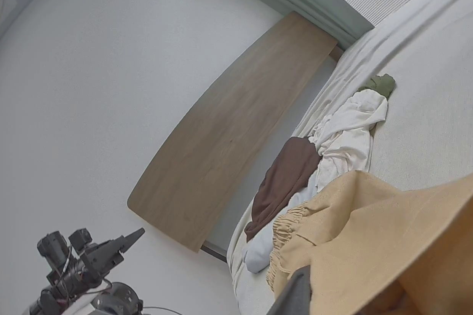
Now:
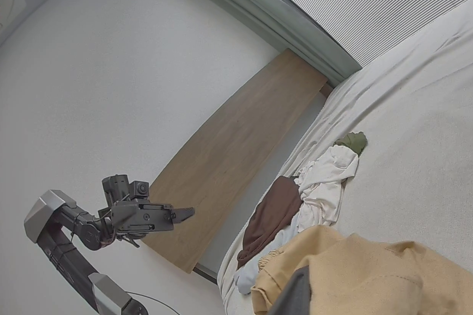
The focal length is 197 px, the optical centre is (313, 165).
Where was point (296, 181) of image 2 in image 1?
[311, 139]
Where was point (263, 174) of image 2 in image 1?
[273, 141]
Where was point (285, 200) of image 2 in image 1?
[299, 160]
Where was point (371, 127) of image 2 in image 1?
[398, 69]
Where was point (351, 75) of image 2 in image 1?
[363, 34]
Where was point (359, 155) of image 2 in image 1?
[387, 98]
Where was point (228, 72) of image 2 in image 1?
[230, 38]
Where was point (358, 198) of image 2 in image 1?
[394, 143]
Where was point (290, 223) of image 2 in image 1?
[307, 184]
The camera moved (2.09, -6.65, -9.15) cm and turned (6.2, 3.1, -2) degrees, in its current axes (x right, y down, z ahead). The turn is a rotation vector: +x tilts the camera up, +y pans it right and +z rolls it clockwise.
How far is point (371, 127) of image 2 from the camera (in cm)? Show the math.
Match in image 1: (398, 69)
Lens distortion: too large to triangulate
Depth ≈ 55.9 cm
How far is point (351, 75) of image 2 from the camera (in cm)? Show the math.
Match in image 1: (363, 34)
Lens distortion: too large to triangulate
Depth ≈ 128.1 cm
